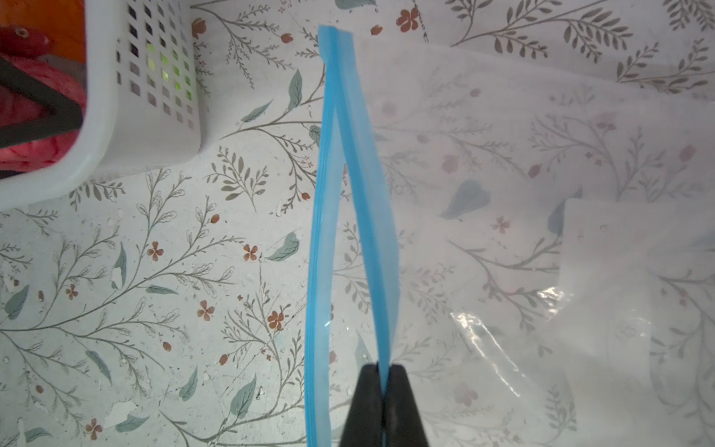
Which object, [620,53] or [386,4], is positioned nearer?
[620,53]

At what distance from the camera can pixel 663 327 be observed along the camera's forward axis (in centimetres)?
17.1

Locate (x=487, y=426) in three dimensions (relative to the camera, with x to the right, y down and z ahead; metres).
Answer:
(0.082, 0.118, 0.198)

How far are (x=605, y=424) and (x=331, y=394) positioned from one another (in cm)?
16.8

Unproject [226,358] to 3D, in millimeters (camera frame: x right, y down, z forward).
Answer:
(-94, 91, 249)

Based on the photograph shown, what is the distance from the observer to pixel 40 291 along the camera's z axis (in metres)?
0.30

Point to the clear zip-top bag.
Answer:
[573,172]

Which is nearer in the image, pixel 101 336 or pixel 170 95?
pixel 170 95

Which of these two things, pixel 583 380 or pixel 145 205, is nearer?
pixel 583 380

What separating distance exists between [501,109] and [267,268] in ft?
0.63

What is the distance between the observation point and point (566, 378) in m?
0.19

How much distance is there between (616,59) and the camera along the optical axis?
177 mm

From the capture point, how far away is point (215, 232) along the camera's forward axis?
0.25 m

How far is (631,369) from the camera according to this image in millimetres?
176

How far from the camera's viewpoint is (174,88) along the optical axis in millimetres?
209

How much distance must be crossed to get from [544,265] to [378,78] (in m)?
0.16

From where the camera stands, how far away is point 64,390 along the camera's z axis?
0.948ft

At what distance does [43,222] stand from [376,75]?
0.31m
